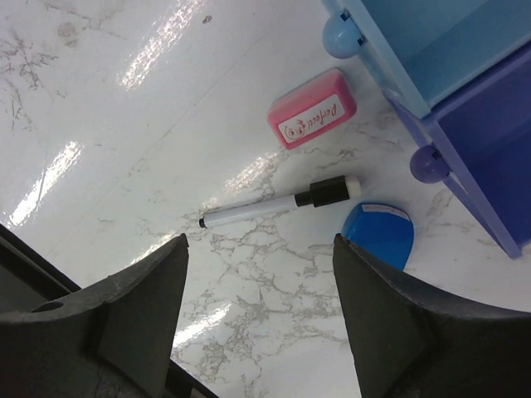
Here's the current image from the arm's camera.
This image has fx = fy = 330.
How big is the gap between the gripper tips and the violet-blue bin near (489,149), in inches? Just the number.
5.6
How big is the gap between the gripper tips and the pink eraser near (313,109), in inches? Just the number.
2.6
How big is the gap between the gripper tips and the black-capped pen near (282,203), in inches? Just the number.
2.8
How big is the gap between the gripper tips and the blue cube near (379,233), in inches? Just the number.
3.5
